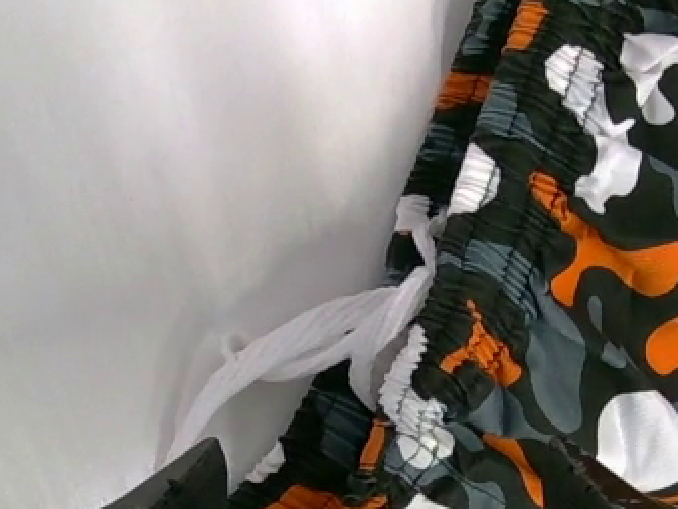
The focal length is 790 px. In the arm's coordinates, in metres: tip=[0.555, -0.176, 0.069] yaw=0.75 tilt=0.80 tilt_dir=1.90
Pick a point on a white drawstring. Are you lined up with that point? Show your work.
White drawstring: pixel (286, 347)
Going straight down, the gripper lands at: (305, 401)
Error right in the picture: about -0.008 m
Error up in the picture: about 0.015 m
Picture right, in the arm's axes = (cos(yaw), sin(yaw)) = (cos(0.75), sin(0.75)) = (0.732, 0.682)
Picture up, in the arm's axes = (-sin(yaw), cos(yaw)) = (-0.682, 0.732)
Move = error right * picture right + error up * picture up = -0.008 * (0.732, 0.682) + 0.015 * (-0.682, 0.732) = (-0.016, 0.006) m
New position = tip + move = (0.555, -0.176) + (-0.016, 0.006) = (0.539, -0.170) m
Distance to move = sqrt((-0.016)^2 + 0.006^2) = 0.017 m
Lined up (within 0.02 m)? 0.017 < 0.02, so yes
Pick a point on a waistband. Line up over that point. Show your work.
Waistband: pixel (467, 334)
Going straight down, the gripper lands at: (305, 401)
Error right in the picture: about 0.028 m
Error up in the picture: about 0.018 m
Picture right, in the arm's axes = (cos(yaw), sin(yaw)) = (cos(0.75), sin(0.75)) = (0.732, 0.682)
Picture up, in the arm's axes = (-sin(yaw), cos(yaw)) = (-0.682, 0.732)
Move = error right * picture right + error up * picture up = 0.028 * (0.732, 0.682) + 0.018 * (-0.682, 0.732) = (0.008, 0.032) m
New position = tip + move = (0.555, -0.176) + (0.008, 0.032) = (0.563, -0.144) m
Distance to move = sqrt(0.008^2 + 0.032^2) = 0.033 m
Lined up before the move (within 0.02 m)? 0.033 >= 0.02, so no
